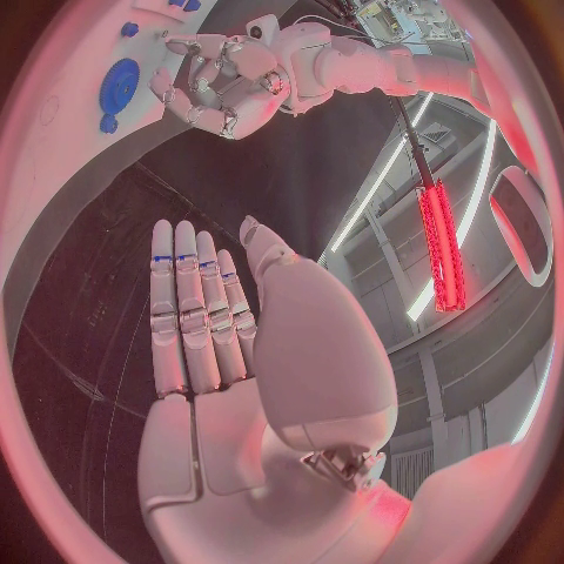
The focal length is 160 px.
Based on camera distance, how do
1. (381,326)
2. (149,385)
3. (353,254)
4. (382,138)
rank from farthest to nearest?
1. (353,254)
2. (381,326)
3. (382,138)
4. (149,385)

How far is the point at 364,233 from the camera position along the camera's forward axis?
267.0 centimetres

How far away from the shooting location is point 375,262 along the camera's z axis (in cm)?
251.1

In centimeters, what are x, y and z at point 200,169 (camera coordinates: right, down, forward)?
(-37.9, -44.8, 66.4)

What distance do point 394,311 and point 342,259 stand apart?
1.273m

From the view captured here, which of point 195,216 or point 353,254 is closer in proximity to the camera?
point 195,216

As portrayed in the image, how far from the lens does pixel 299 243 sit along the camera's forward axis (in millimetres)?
1179

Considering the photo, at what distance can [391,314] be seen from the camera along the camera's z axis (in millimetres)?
2186

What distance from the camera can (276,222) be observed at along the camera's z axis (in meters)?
1.017

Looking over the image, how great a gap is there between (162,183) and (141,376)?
713 mm

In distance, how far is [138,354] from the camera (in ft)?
1.469

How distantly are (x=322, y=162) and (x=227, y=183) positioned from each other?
0.565 m

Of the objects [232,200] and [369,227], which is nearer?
[232,200]

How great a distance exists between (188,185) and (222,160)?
203mm

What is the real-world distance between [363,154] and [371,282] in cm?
216.5

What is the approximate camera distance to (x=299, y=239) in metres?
1.152

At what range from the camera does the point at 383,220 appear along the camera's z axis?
8.253ft

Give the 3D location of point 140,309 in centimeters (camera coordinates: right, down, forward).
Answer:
(-53.3, 8.8, 48.4)

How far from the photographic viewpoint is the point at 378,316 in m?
2.369

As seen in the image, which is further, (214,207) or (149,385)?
(214,207)

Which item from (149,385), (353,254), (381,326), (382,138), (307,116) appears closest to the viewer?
(149,385)

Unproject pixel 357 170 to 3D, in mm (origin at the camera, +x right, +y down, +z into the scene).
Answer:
(568, -620, 918)

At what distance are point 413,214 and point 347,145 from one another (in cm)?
235.3
